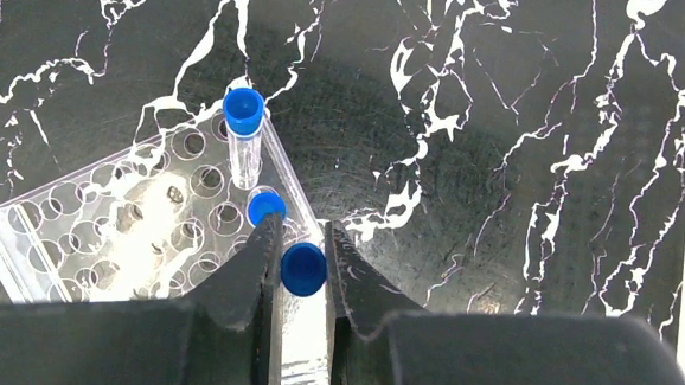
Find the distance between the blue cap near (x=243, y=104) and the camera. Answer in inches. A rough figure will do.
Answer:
roughly 6 inches
